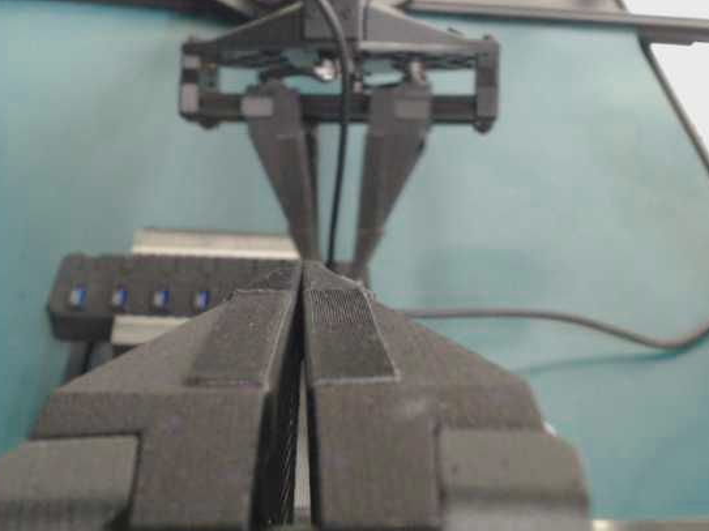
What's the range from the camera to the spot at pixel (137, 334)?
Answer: 39.1 cm
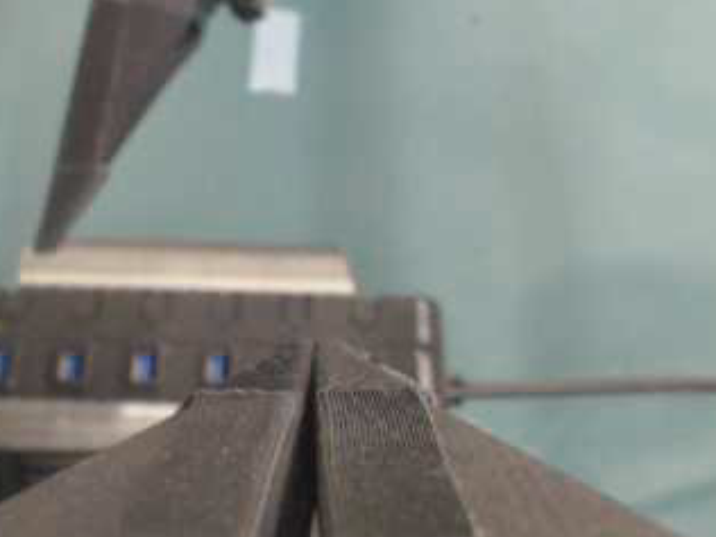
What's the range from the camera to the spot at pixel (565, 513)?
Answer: 9.5 cm
